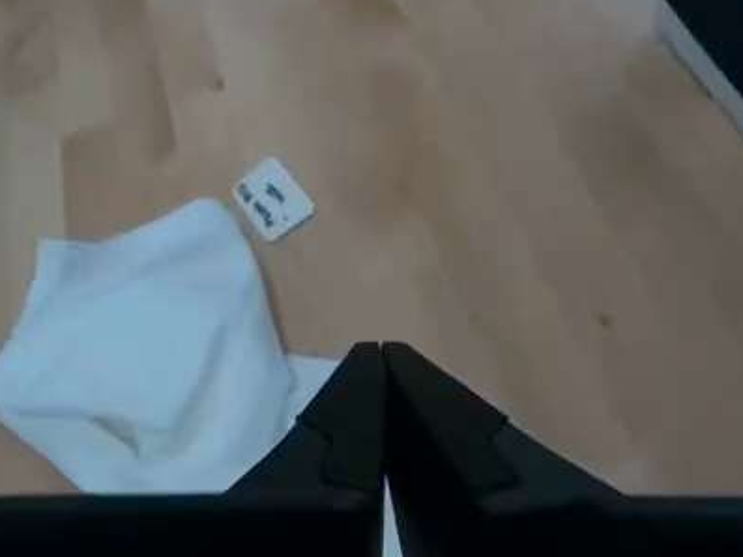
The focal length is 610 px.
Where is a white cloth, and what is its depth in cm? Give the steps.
Pixel: (141, 342)
Edge pixels: (58, 469), (244, 236)
Size in pixels = sqrt((244 - 58)^2 + (469 - 236)^2) = 298 px
Physical size: about 15.8 cm
Depth = focal length * physical size / size in pixels = 610 * 15.8 / 298 = 32.3 cm
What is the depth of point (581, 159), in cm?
33.6
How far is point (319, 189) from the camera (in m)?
0.369
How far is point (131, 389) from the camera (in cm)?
30.4
